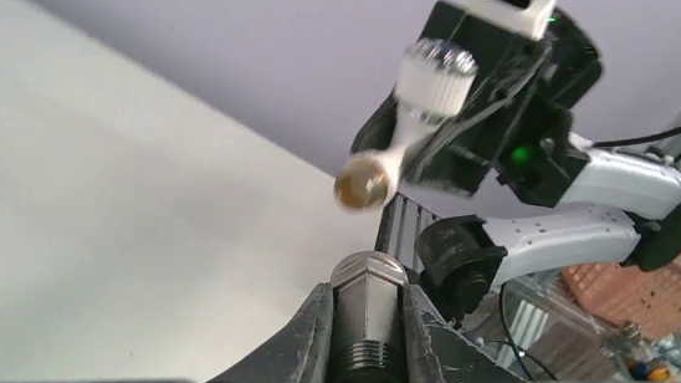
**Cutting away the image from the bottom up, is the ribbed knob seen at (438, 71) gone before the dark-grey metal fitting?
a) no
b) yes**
a

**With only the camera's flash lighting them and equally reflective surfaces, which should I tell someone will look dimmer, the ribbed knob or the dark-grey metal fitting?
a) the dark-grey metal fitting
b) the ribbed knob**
b

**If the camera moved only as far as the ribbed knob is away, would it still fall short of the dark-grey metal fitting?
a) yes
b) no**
b

